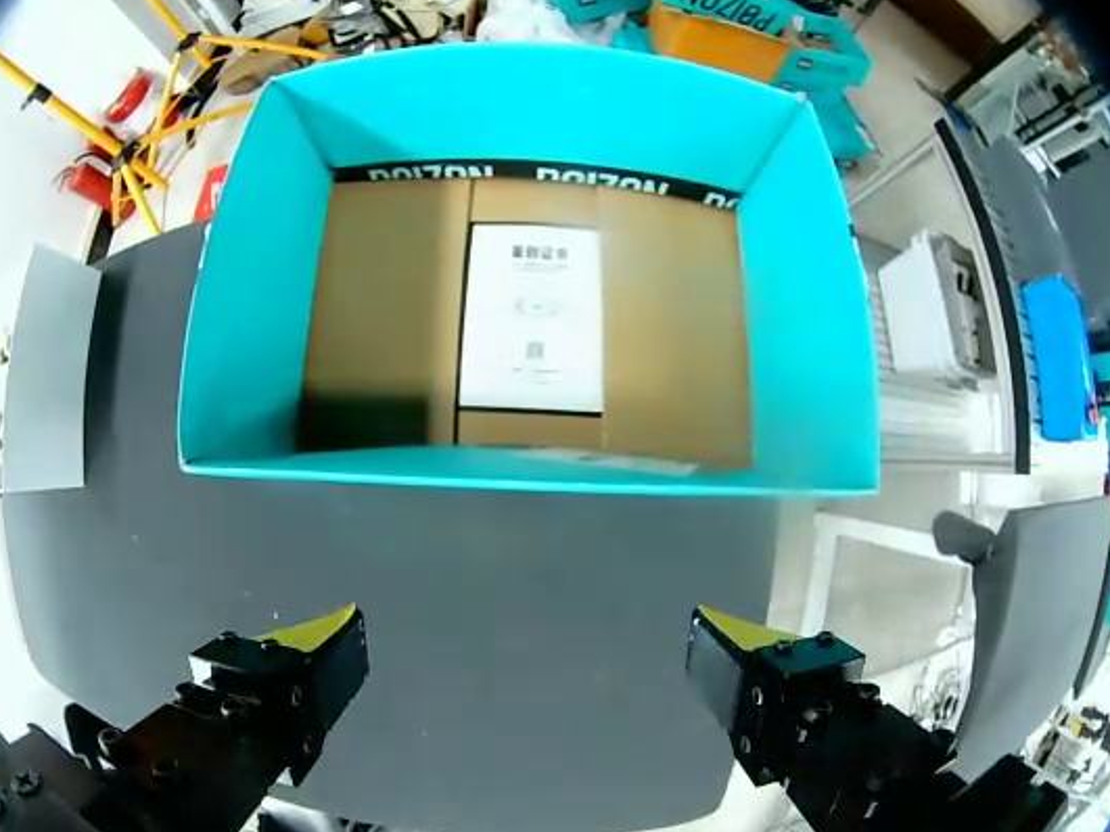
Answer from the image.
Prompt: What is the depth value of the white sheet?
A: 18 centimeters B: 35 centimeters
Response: B

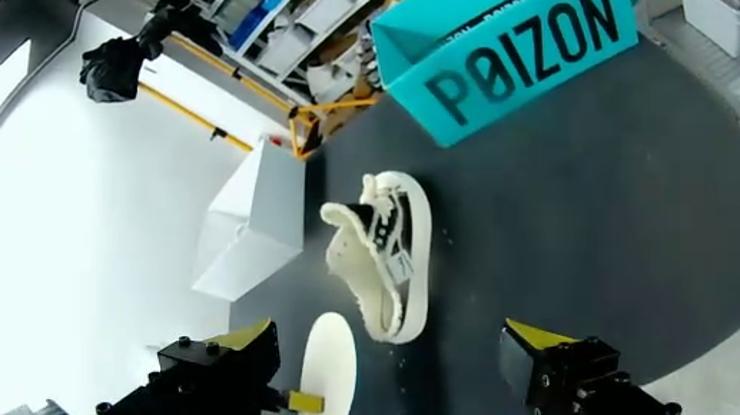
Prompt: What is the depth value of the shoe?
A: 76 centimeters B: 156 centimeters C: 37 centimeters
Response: C

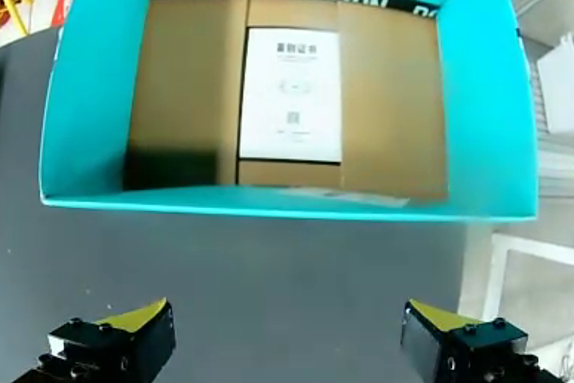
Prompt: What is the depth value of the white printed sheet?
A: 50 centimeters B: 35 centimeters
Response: B

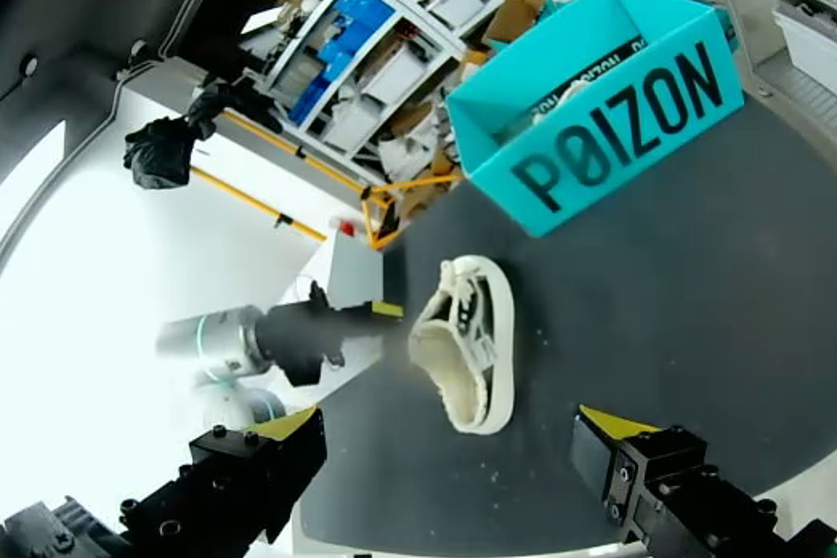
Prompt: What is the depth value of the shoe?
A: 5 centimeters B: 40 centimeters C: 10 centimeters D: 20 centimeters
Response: B

